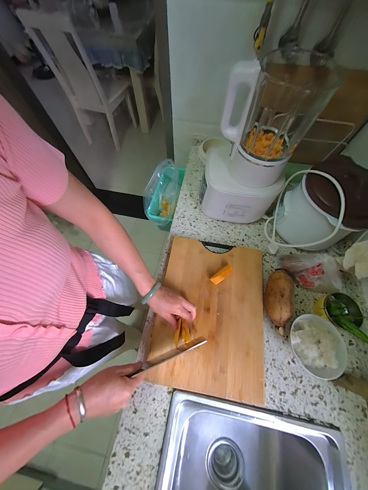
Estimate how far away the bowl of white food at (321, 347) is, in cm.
43.5
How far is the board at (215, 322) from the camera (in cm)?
48.0
